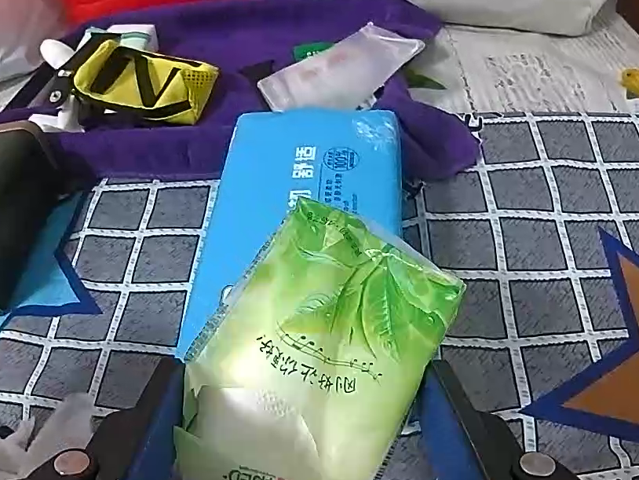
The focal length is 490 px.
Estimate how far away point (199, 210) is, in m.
0.30
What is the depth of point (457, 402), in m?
0.10
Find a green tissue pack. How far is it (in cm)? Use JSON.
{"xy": [304, 371], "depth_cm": 11.2}
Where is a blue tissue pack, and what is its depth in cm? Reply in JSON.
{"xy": [340, 159], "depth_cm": 22.5}
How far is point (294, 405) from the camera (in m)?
0.11
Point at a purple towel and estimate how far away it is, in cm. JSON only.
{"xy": [235, 35], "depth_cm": 42.9}
